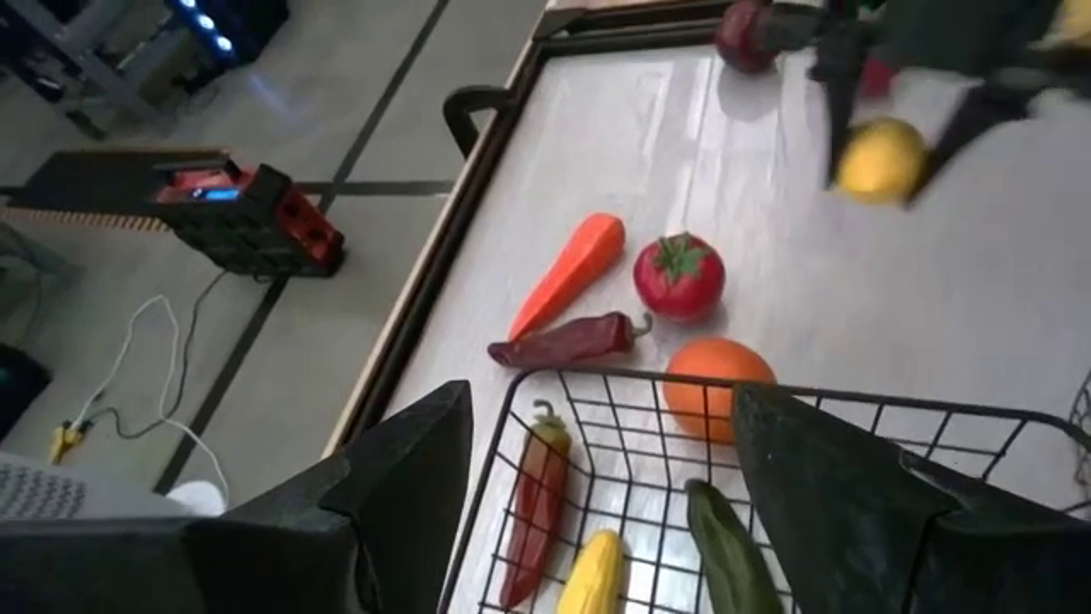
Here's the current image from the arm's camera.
Prompt: If the red pepper located at 542,468 were mistakenly moved to exactly where the orange located at 713,357 is, would it shift to the right or left?
[A] left [B] right
Response: [B]

Prompt: A horizontal scan of the image sees the red pepper located at 542,468 before the orange located at 713,357. At which edge, left or right, does the scan finish?
[A] right [B] left
Response: [A]

Prompt: With y measured upward from the image's bottom edge, is the y of the red pepper located at 542,468 less than the y of the red tomato located at 679,265?
[A] yes [B] no
Response: [A]

Prompt: With y measured upward from the image's bottom edge, is the y of the red pepper located at 542,468 less than the y of the orange located at 713,357?
[A] yes [B] no
Response: [A]

